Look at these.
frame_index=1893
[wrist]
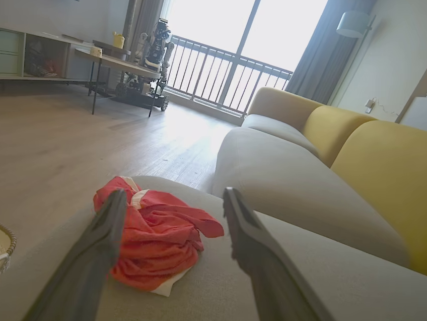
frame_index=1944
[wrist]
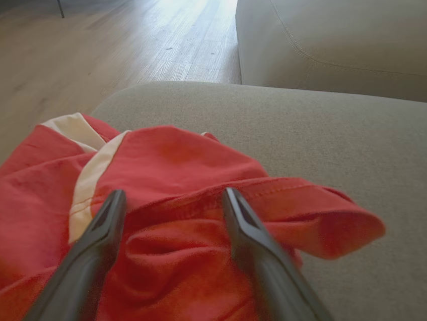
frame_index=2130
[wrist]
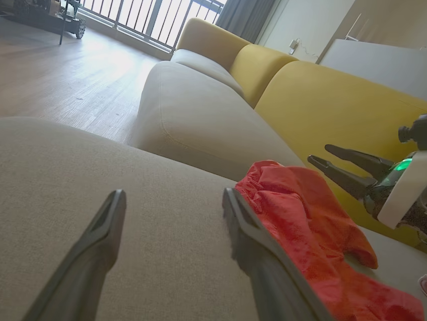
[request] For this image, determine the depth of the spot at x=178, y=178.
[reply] 1.2 ft.
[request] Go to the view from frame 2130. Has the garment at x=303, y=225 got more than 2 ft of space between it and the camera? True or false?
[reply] False.
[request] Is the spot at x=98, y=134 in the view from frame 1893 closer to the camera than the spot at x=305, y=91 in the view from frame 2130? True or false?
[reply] False.
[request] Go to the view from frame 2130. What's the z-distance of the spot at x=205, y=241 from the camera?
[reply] 0.9 ft.
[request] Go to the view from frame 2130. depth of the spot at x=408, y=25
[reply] 4.6 ft.
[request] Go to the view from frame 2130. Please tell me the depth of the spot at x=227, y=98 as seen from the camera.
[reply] 3.8 ft.
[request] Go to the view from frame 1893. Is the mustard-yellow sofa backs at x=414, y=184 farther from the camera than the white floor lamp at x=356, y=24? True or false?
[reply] False.
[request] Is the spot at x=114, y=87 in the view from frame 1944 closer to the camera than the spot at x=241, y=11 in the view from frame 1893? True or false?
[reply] True.
